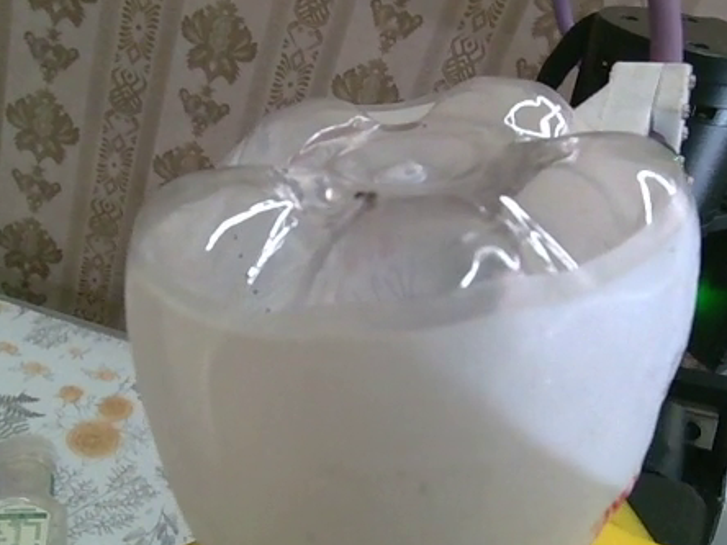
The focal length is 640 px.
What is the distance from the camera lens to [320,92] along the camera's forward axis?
0.60 meters

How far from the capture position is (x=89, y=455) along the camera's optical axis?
1.670 feet

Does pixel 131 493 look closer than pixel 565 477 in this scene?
No

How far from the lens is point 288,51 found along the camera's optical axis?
585mm

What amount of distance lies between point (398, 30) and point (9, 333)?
0.45 m

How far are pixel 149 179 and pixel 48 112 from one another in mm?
107

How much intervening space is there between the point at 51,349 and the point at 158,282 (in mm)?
613

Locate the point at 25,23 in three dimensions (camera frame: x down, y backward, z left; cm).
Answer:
(-21.9, -58.7, 29.8)

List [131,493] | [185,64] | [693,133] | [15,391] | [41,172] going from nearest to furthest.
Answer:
1. [693,133]
2. [131,493]
3. [15,391]
4. [185,64]
5. [41,172]

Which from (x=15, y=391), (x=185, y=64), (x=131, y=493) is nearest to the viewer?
(x=131, y=493)

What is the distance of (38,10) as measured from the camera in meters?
0.58

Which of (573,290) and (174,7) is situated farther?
(174,7)

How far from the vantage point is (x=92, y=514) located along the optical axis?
46.4 centimetres

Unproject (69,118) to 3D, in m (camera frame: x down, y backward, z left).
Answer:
(-0.145, -0.623, 0.277)

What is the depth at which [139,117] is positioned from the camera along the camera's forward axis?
0.62 m

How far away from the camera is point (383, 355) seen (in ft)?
0.15

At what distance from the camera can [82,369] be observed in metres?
0.59

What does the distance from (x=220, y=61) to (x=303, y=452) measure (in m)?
0.59

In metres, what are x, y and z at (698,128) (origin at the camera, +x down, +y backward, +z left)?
(-0.041, -0.177, -0.095)

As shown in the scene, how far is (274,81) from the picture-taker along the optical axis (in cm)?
59.6

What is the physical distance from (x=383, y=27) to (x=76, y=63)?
0.923 ft

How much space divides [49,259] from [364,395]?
0.72 meters

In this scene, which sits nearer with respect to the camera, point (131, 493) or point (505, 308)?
point (505, 308)
